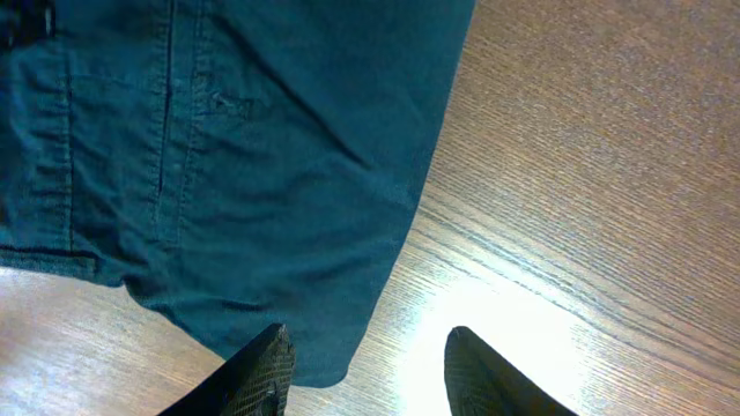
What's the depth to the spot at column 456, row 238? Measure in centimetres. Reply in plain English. From where the picture was taken, the spot at column 456, row 238 is about 21.5 centimetres away.
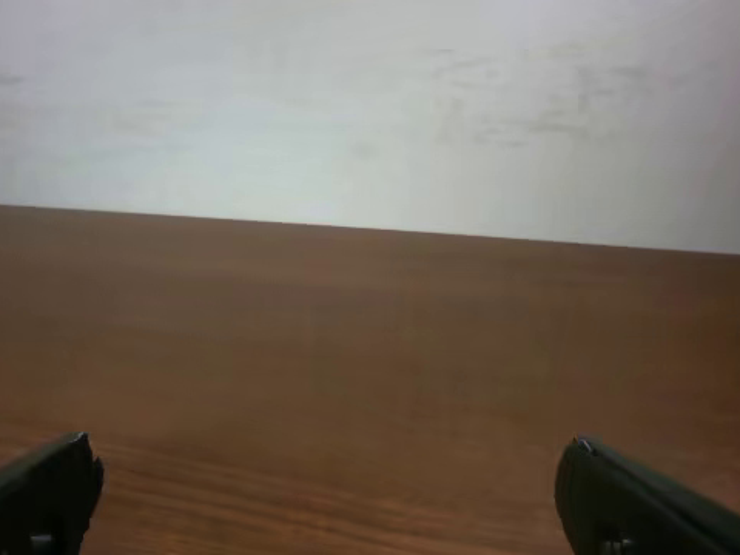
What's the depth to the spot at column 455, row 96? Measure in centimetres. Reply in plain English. From where the picture was taken, the spot at column 455, row 96 is about 56.4 centimetres away.
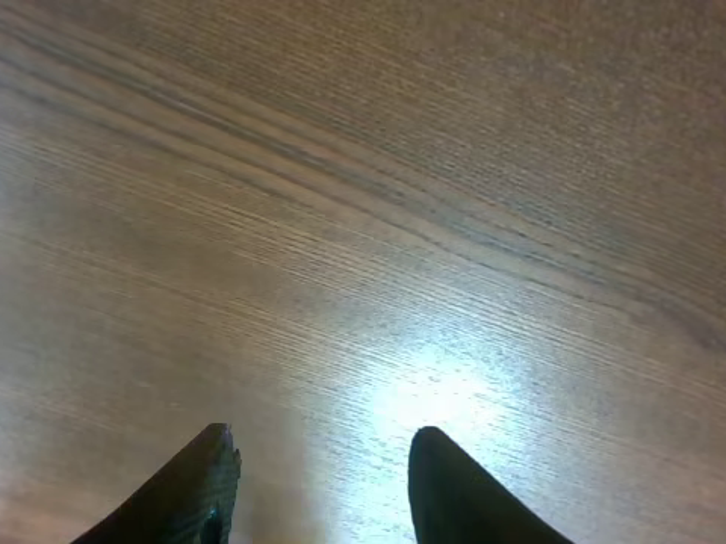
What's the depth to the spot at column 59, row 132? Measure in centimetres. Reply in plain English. From where the picture was taken, the spot at column 59, row 132 is about 21.5 centimetres away.
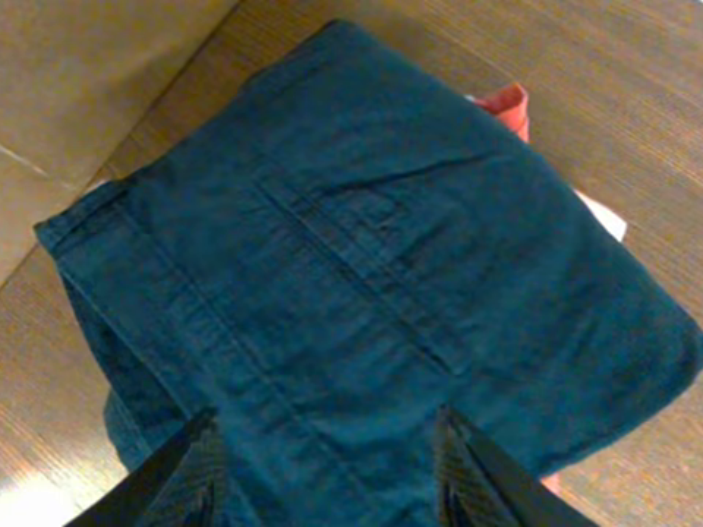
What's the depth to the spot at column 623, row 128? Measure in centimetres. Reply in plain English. From where the picture was taken, the spot at column 623, row 128 is about 39.2 centimetres away.
